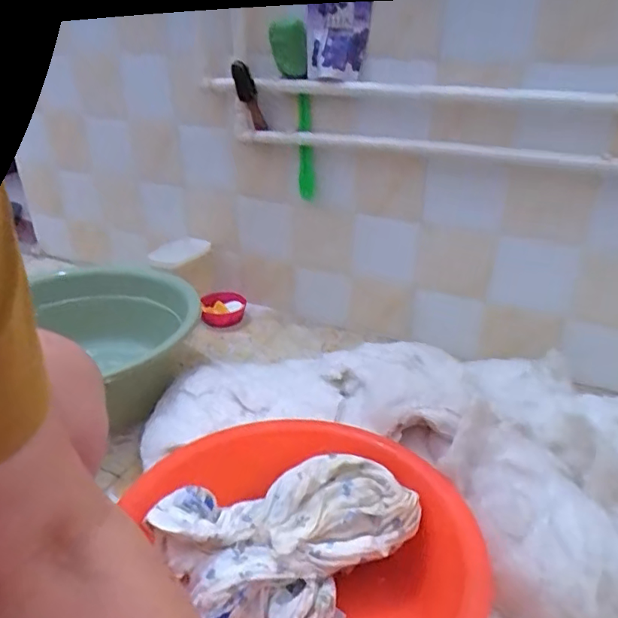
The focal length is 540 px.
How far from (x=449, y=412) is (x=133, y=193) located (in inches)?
37.85

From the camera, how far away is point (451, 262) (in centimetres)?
129.8

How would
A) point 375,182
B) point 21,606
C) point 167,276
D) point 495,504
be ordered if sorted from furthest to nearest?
point 375,182
point 167,276
point 495,504
point 21,606

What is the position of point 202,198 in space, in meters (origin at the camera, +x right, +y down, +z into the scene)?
(-0.246, -0.255, 1.238)

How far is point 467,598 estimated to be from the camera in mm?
492

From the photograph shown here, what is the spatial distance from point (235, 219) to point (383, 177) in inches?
14.24

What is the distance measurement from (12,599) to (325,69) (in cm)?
90.4

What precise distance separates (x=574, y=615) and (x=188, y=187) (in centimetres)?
107.6

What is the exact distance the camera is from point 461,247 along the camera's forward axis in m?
1.218

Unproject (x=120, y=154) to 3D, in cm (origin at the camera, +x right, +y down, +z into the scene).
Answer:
(-45.6, -37.4, 129.6)

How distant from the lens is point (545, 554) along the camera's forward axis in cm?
58.7

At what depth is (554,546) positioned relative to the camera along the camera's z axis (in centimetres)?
58.8

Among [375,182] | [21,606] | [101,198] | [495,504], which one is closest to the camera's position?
[21,606]

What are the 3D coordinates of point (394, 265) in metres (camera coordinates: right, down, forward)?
(0.234, -0.119, 1.468)

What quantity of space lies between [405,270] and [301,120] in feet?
1.898

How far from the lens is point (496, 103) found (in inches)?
32.42

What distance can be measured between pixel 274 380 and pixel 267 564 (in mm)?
329

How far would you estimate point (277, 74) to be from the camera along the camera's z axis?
1.003 metres

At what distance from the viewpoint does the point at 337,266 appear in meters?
1.172

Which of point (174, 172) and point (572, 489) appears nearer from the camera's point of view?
point (572, 489)

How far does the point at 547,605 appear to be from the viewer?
0.574 metres

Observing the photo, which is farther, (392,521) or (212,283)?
(212,283)

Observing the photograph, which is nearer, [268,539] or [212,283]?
[268,539]
